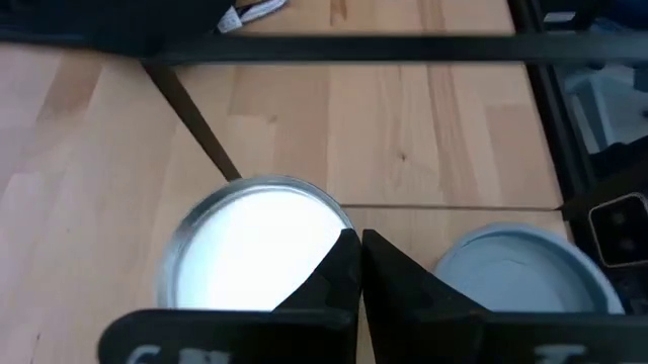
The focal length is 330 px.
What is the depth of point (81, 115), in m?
0.31
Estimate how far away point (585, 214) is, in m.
0.24
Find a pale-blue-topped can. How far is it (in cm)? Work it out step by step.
Position in the image: (527, 273)
Opposite edges: (437, 265), (599, 269)
Apparent size = √((599 − 437)² + (269 − 265)²) = 162 px
Real size ≈ 5.6 cm
Distance from the camera = focal length × real size ÷ apparent size = 330 × 5.6 ÷ 162 = 11.4 cm
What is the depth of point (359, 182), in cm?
27.2
